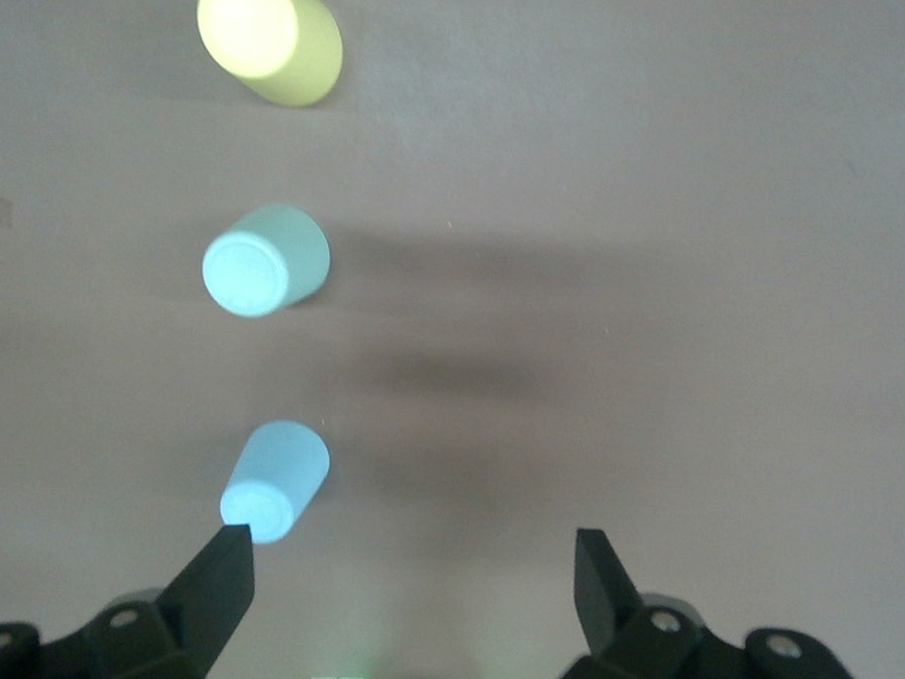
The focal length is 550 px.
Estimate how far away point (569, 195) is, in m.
0.416
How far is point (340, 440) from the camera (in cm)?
48.5
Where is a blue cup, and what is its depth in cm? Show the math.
Location: (276, 480)
Edges: (239, 458), (309, 502)
Size in pixels = √((309 − 239)² + (502 − 458)²) = 83 px
Real size ≈ 6.6 cm
Distance = focal length × real size ÷ size in pixels = 550 × 6.6 ÷ 83 = 43.7 cm
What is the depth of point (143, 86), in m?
0.391
